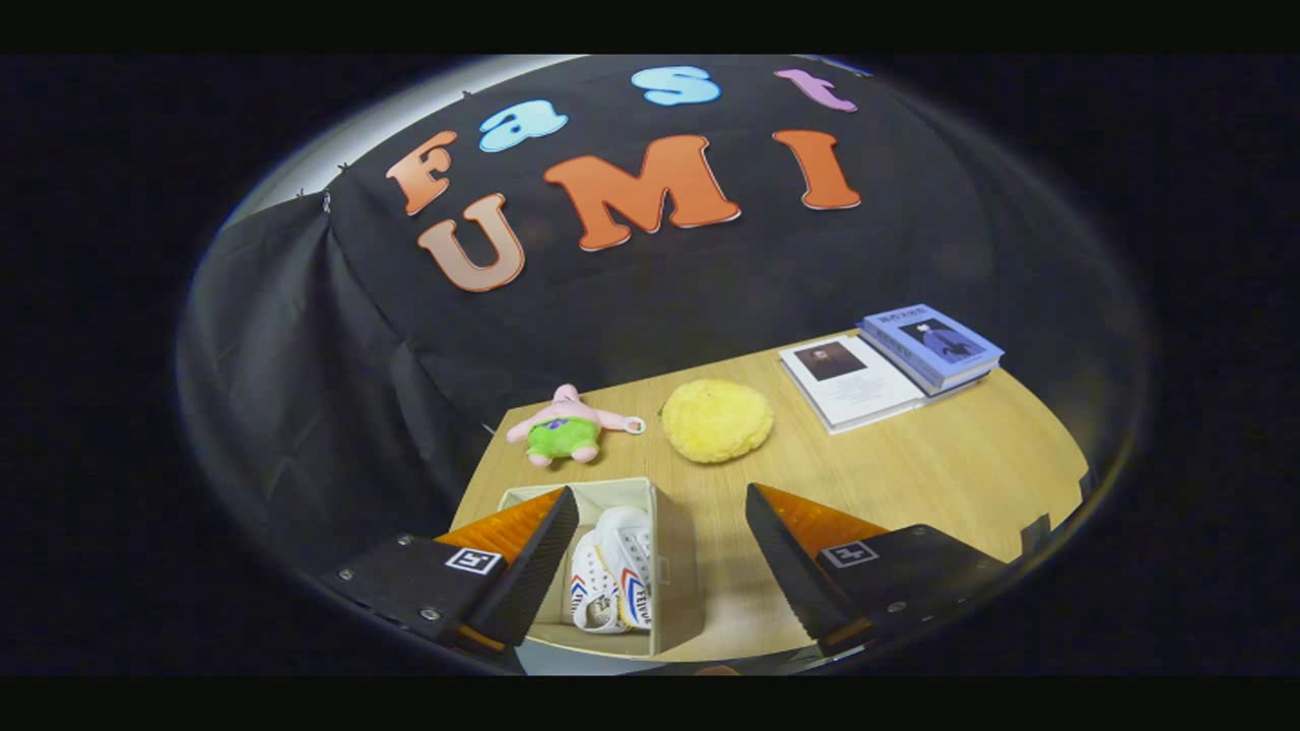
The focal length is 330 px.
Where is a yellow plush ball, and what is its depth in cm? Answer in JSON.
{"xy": [715, 409], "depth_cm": 45.0}
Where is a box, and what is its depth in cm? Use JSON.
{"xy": [674, 592], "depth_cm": 24.6}
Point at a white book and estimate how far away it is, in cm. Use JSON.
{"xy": [850, 382], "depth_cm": 51.8}
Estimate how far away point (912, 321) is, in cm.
52.2
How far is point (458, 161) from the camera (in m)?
0.498
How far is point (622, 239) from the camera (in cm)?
66.4
